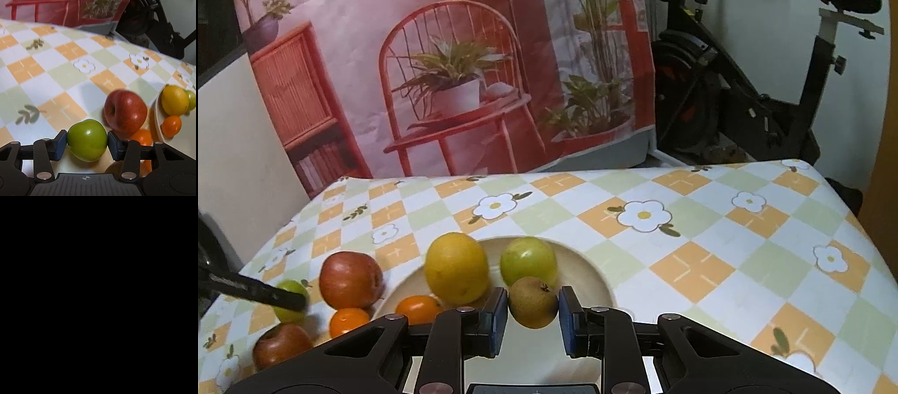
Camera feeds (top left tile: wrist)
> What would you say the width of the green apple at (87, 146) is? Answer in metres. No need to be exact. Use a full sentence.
The span of the green apple at (87, 146) from edge to edge is 0.04 metres.
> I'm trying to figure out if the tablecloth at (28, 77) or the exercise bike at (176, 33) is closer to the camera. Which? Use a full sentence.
From the camera's viewpoint, the closer of the tablecloth at (28, 77) and the exercise bike at (176, 33) is the tablecloth.
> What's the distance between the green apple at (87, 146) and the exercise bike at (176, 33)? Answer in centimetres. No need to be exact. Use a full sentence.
The direct distance between the green apple at (87, 146) and the exercise bike at (176, 33) works out to 106 centimetres.
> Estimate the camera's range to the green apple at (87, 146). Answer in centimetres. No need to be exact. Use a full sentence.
The camera is separated from the green apple at (87, 146) by 13 centimetres.
